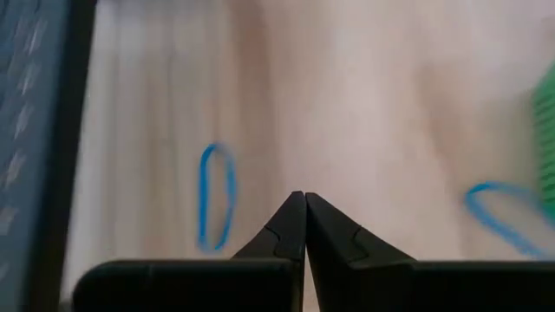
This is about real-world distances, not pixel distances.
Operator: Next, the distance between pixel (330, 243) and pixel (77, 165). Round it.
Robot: About 10 in apart.
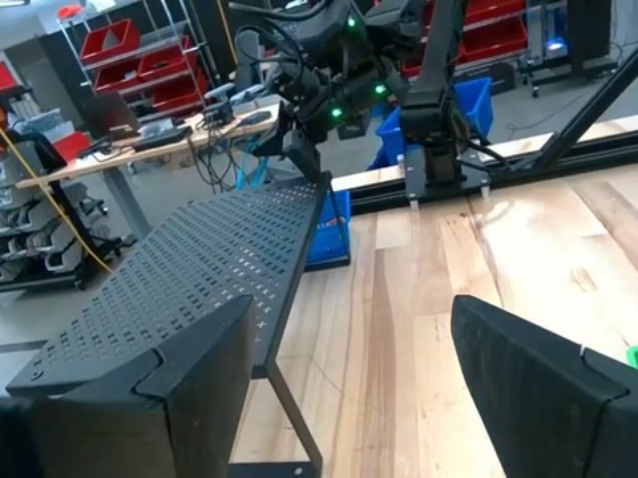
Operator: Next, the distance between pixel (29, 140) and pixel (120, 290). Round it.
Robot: About 91 in apart.
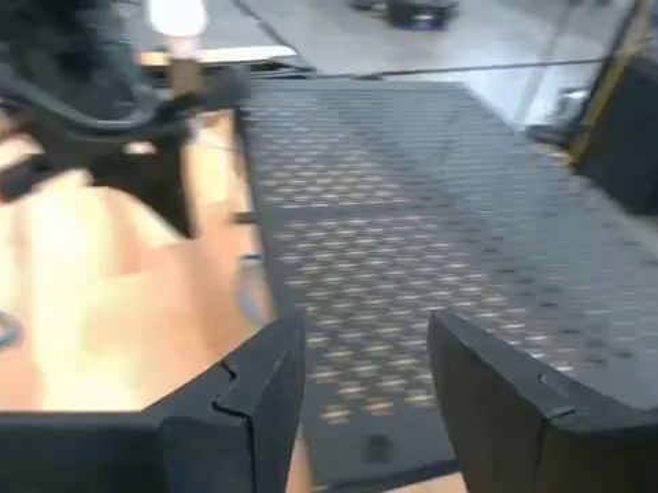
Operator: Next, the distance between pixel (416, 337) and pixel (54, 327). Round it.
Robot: About 11 in apart.
